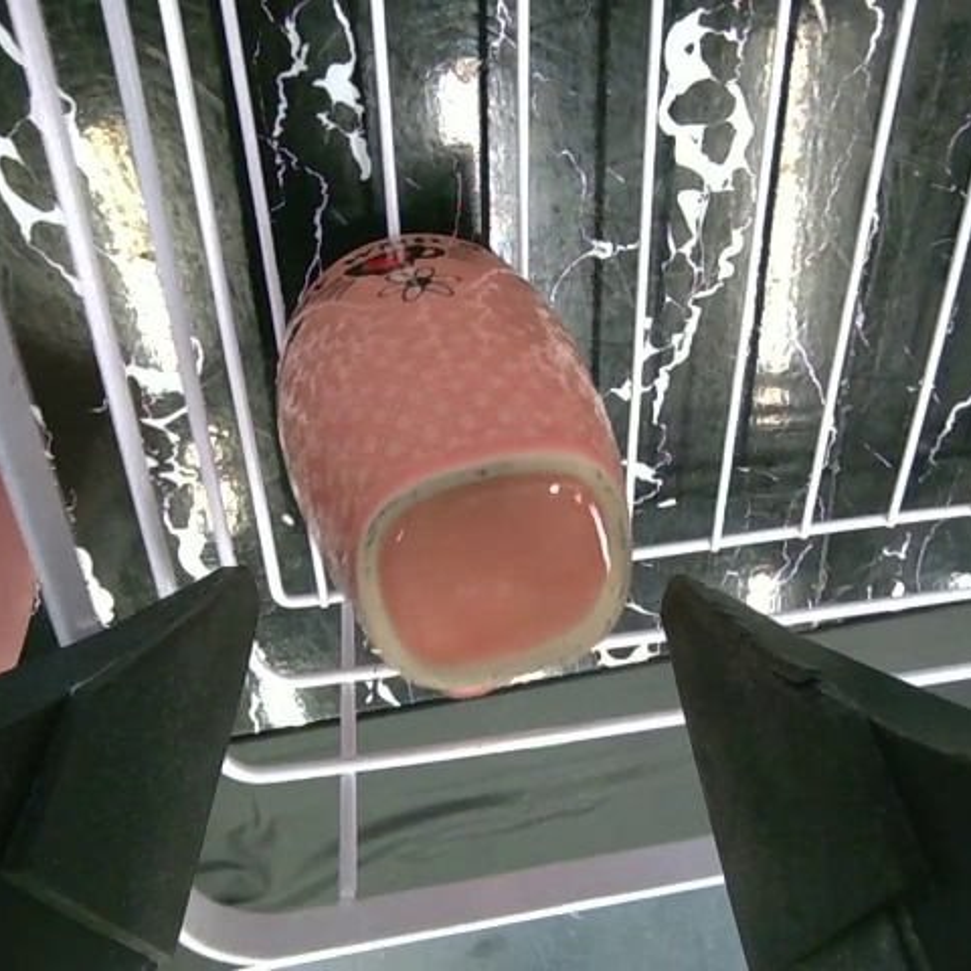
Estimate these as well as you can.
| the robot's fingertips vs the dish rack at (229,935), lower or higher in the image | higher |
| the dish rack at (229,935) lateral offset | left 44 mm |
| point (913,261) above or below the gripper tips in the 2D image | above |
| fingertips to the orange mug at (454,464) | 43 mm |
